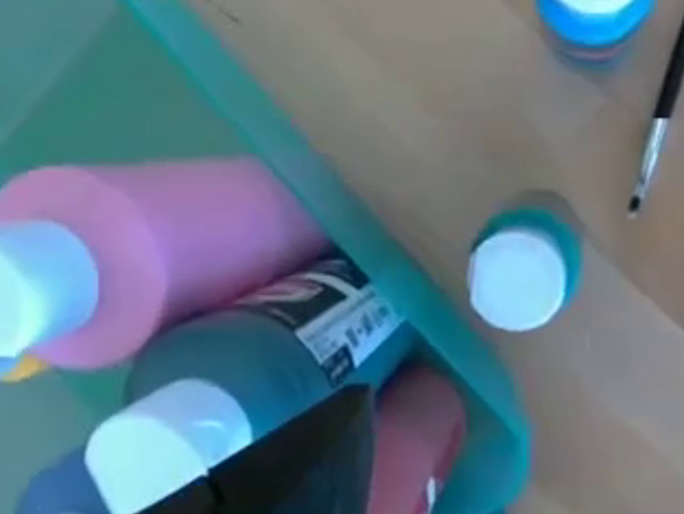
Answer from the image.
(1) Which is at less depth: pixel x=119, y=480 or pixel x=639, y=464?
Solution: pixel x=119, y=480
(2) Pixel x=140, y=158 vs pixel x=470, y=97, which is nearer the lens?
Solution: pixel x=470, y=97
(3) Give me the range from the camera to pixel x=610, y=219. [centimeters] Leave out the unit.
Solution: 26.6
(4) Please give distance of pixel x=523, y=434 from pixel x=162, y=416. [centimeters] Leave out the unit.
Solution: 12.9
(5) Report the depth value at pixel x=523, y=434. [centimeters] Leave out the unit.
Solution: 23.3
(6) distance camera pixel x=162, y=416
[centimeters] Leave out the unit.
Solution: 15.2
